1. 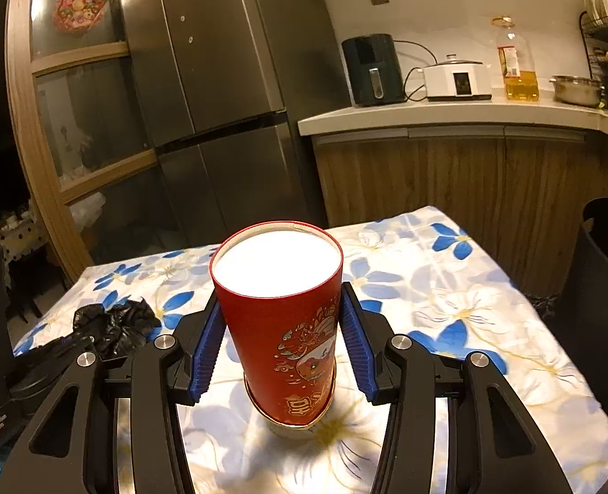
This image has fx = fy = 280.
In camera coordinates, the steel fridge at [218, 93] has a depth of 75.1 cm.
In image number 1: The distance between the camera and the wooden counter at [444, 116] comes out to 60.2 cm.
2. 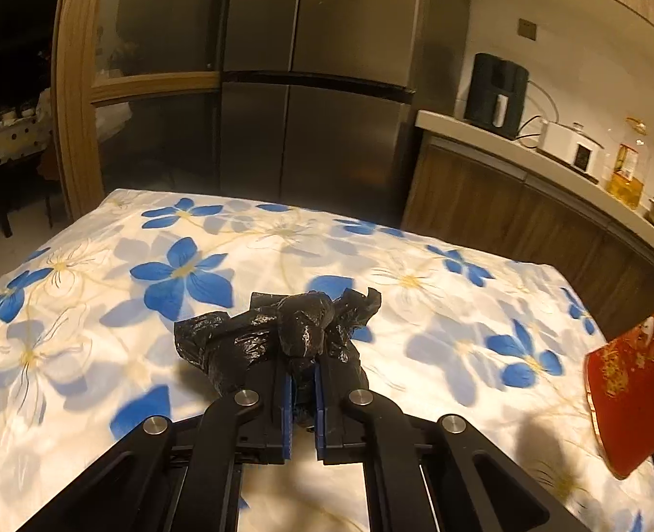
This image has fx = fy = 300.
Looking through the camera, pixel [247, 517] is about 10.0 cm away.
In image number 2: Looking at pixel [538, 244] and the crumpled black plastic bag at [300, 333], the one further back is pixel [538, 244].
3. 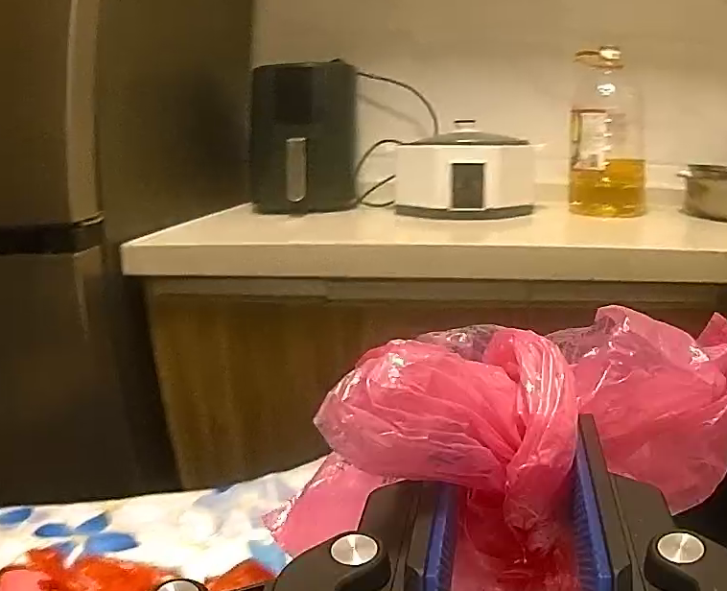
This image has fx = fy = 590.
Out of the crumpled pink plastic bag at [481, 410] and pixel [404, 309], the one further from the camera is pixel [404, 309].
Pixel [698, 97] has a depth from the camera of 116.0 cm.
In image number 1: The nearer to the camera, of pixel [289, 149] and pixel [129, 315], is pixel [129, 315].
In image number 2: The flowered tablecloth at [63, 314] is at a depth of 16.4 cm.
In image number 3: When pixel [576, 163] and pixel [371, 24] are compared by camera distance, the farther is pixel [371, 24].
